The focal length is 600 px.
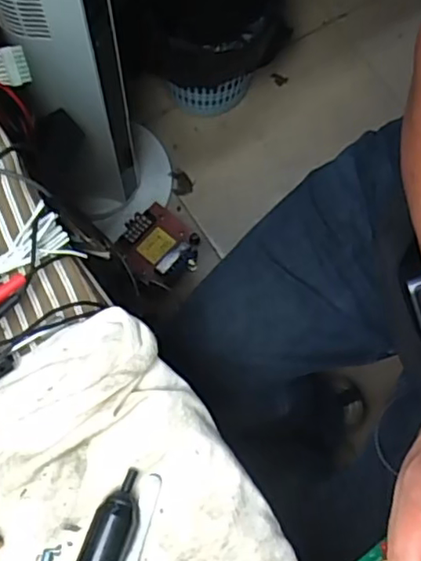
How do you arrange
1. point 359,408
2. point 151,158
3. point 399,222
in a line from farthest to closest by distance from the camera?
point 151,158 → point 359,408 → point 399,222

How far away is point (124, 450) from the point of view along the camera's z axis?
0.36 metres

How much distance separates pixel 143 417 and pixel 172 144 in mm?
906

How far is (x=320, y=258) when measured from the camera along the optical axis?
21.83 inches

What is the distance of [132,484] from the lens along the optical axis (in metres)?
0.36

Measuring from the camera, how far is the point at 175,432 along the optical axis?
374 millimetres

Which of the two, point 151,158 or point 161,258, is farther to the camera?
point 151,158

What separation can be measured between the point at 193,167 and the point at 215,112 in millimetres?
122

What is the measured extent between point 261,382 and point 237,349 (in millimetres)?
47

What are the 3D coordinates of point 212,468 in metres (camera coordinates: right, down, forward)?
(0.001, 0.120, 0.377)

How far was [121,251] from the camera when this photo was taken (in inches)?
40.27

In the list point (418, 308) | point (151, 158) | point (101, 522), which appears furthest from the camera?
point (151, 158)

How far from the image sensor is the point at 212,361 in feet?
1.84

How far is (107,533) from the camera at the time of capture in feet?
1.09

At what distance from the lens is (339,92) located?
4.217ft

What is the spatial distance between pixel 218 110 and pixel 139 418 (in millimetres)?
950

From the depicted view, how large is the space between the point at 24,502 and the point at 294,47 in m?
1.17

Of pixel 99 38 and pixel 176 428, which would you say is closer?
pixel 176 428

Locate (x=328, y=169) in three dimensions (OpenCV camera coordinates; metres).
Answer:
(0.115, -0.106, 0.600)

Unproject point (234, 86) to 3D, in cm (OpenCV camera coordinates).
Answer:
(4.4, -36.3, 117.2)

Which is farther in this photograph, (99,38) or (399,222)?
(99,38)

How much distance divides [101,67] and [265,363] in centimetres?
47.2

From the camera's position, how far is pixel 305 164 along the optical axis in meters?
1.25
